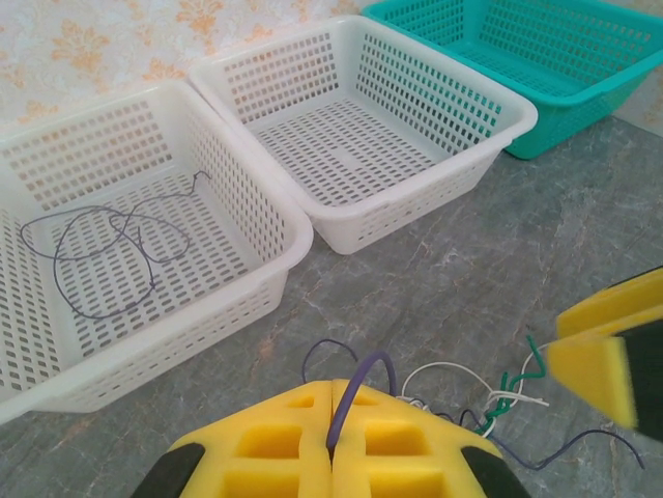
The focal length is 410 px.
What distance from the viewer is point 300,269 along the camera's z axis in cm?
42.3

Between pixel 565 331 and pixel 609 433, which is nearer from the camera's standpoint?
pixel 565 331

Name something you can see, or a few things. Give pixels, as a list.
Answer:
- purple strand (359,382)

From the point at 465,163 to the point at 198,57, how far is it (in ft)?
1.221

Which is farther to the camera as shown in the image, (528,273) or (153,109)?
(153,109)

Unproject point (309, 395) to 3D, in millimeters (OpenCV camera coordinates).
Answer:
(-4, 30, 83)

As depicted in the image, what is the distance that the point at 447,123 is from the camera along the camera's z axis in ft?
1.617

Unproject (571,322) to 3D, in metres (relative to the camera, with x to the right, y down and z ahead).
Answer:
(0.131, 0.038, 0.216)

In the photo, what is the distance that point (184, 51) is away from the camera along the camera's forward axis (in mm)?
506

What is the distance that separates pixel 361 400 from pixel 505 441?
11.01 inches

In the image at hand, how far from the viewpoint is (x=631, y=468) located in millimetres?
287

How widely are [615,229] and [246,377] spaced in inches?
15.94

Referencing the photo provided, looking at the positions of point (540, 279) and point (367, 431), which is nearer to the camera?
point (367, 431)

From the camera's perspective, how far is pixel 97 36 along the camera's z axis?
44.4 cm

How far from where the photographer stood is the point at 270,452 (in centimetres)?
7.4

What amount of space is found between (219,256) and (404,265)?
0.195m

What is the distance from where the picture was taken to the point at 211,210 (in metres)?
0.482

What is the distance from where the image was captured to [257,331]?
0.379m
